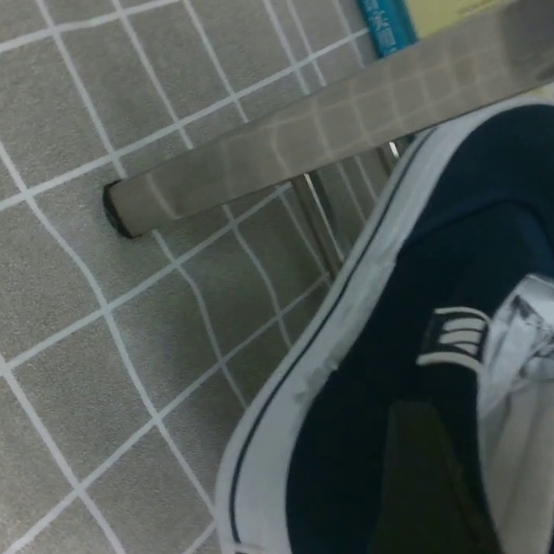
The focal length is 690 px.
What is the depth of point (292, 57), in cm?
35.5
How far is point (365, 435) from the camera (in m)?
0.170
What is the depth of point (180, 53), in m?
0.298
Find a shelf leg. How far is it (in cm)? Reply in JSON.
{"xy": [326, 145], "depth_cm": 18.9}
